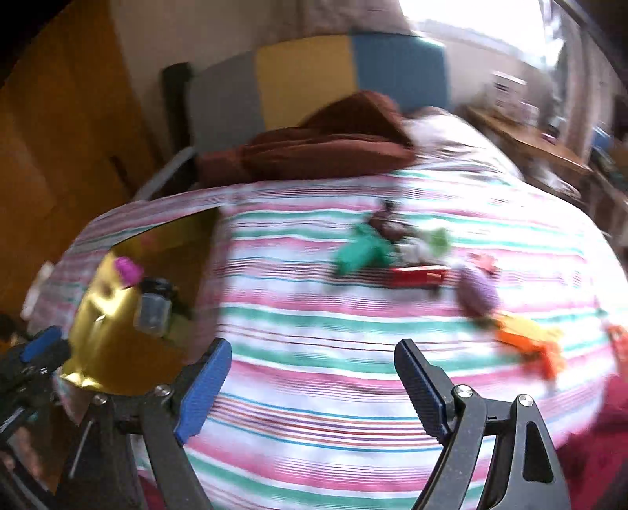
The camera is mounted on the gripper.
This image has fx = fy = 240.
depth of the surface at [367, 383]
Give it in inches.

~8.0 in

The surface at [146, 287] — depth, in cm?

~25.7 cm

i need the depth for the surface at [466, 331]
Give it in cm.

~21.7 cm

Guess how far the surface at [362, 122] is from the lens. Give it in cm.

~45.3 cm

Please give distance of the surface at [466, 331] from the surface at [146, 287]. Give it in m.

~0.384 m

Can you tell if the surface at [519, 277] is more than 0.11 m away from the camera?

yes

